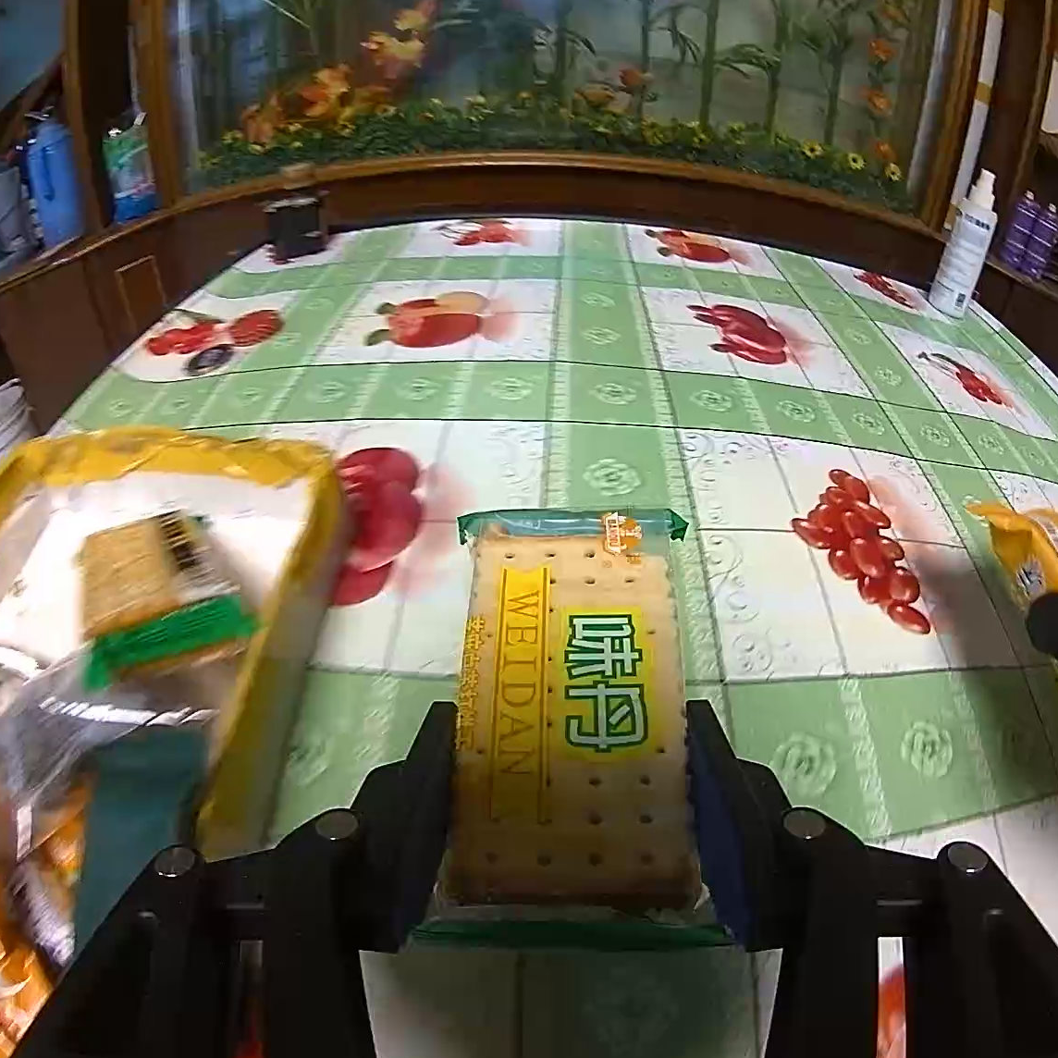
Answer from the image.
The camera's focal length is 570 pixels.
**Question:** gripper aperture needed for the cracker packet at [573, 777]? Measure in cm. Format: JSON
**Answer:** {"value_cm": 4.5}

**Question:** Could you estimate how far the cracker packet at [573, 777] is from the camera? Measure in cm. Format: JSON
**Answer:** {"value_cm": 10.2}

